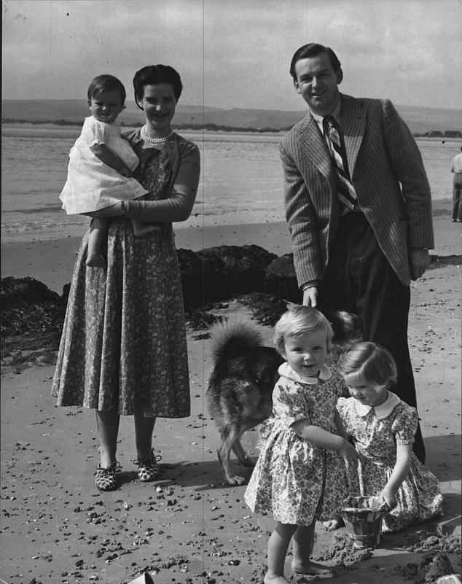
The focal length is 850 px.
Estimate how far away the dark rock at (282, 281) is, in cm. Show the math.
Endpoints: (286, 253), (286, 300)
Real size ~ 21.3 cm
Size in pixels = 300 - 253 = 47 px
Depth = focal length * real size / size in pixels = 850 * 21.3 / 47 = 385.2 cm
